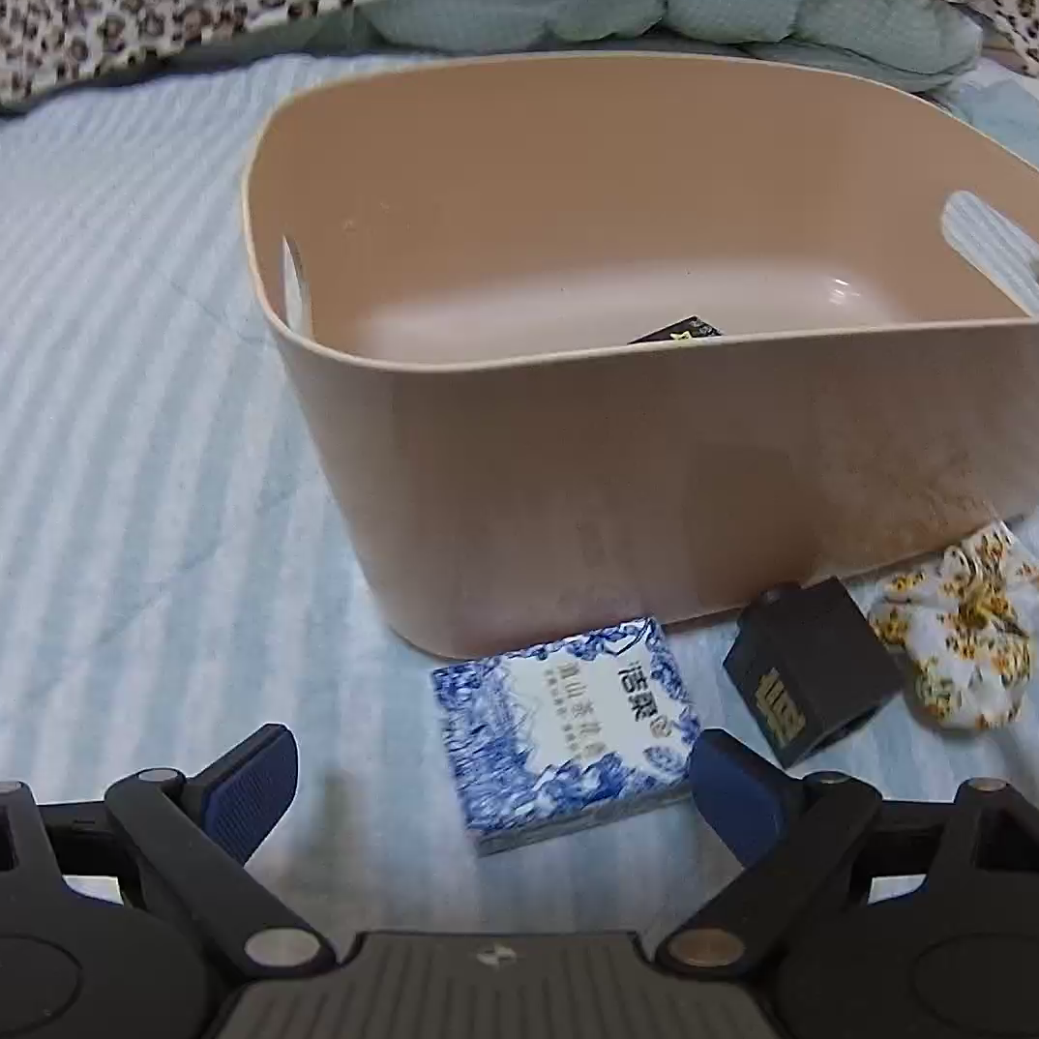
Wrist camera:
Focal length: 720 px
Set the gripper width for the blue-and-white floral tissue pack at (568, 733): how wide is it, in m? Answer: 0.06 metres.
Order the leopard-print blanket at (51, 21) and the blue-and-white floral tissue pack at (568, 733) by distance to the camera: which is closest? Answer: The blue-and-white floral tissue pack.
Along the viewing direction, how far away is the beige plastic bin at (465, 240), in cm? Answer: 29 centimetres.
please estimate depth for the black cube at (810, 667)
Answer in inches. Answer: 7 inches.
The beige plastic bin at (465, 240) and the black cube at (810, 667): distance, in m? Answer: 0.22 metres.
